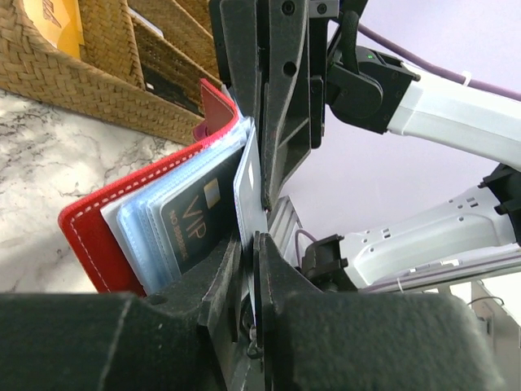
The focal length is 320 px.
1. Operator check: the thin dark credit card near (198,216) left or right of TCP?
Left.
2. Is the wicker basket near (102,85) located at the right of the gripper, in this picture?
No.
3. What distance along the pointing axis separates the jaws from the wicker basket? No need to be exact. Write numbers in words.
Fifteen centimetres.
